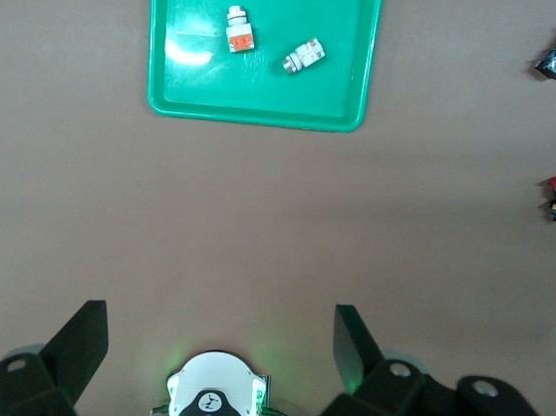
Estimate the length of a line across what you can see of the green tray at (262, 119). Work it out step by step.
True size ~ 33.8 cm
Edge pixels: (148, 25), (374, 45)
Size in the image = sqrt((374 - 148)**2 + (45 - 25)**2) = 227 px
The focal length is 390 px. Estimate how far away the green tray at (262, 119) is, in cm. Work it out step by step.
Distance = focal length * true size / size in the image = 390 * 33.8 / 227 = 58.1 cm
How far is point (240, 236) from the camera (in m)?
0.674
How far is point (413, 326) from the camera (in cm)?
70.9
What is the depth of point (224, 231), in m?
0.672
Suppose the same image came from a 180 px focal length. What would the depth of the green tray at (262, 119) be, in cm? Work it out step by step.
Distance = focal length * true size / size in the image = 180 * 33.8 / 227 = 26.8 cm
